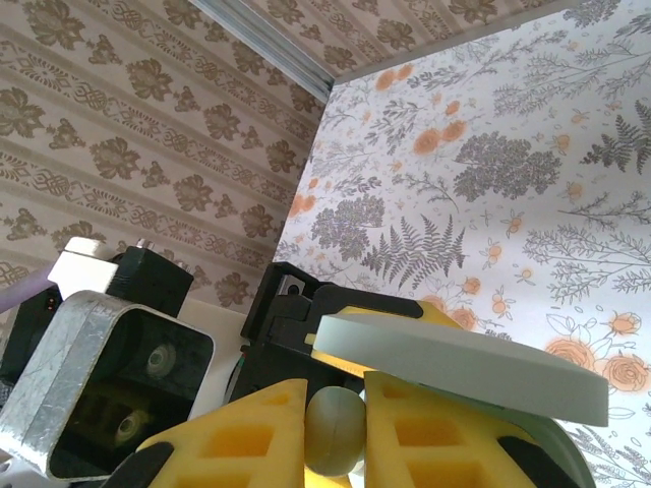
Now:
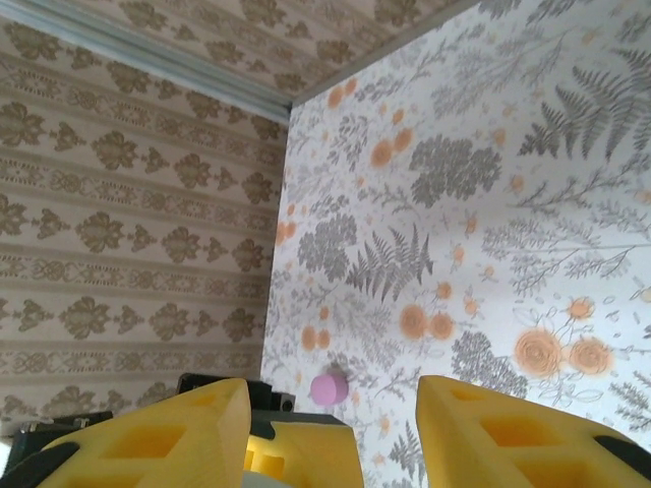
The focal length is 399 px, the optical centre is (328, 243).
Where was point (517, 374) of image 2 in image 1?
hidden
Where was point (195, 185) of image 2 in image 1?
[221, 137]
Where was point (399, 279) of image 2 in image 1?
[423, 267]
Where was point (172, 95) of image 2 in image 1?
[219, 39]
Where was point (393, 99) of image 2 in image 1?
[450, 90]
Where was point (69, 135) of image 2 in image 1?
[107, 50]
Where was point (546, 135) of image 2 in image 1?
[616, 148]
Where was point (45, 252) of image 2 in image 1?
[53, 164]
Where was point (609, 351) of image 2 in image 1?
[649, 371]
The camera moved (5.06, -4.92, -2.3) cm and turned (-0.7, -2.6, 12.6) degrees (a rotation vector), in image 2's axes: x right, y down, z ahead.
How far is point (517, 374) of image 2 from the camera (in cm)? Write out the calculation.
In image 1: hidden, so can't triangulate
Estimated depth ≈ 36.4 cm
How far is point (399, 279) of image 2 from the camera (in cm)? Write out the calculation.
In image 1: (423, 267)
Lens distortion: small
Without the rotation = (423, 267) rotated by (0.7, 2.6, -12.6) degrees = (445, 239)
Shift in x = 445 - 399 = 46 px
Pixels from centre = 445 - 328 = 117 px
Depth = (focal length · move right - pixels from centre · move ahead) / shift = (399 · 5.06 - 117 · (-2.3)) / 46 = (2018.94 - (-269.1)) / 46 = 2288.04 / 46 = 49.7 cm
